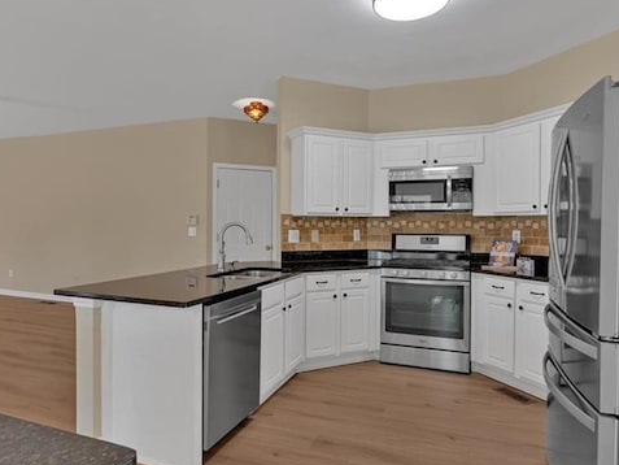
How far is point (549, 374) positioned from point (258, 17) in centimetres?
284

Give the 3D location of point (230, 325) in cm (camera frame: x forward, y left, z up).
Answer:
(248, 47, -54)

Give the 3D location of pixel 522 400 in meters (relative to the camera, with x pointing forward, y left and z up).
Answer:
(3.19, -1.57, -1.24)

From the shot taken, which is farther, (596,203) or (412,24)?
(412,24)

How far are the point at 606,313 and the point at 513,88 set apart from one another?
10.2 ft

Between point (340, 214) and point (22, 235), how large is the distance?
5.75 m

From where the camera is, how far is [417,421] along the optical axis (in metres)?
2.82

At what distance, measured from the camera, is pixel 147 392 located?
2250mm

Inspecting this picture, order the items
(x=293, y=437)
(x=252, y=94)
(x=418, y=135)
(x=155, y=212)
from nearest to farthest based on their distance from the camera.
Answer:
(x=293, y=437) < (x=418, y=135) < (x=252, y=94) < (x=155, y=212)

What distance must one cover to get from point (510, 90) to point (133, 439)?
418 cm

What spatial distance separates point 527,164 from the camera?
3553 millimetres

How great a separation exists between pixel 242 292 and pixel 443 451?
1482 millimetres

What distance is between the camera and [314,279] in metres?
3.72

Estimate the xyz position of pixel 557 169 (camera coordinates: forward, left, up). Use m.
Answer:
(2.06, -1.19, 0.30)

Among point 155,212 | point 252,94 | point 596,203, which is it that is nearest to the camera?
point 596,203

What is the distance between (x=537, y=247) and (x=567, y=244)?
208cm

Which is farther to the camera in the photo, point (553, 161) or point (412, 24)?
point (412, 24)

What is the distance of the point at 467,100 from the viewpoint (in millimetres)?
4253

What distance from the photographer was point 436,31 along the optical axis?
3.21 m

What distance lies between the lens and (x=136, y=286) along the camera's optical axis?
8.31 feet

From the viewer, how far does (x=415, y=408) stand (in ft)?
9.90

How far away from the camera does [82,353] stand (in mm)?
2308

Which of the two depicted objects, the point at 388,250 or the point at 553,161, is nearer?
the point at 553,161
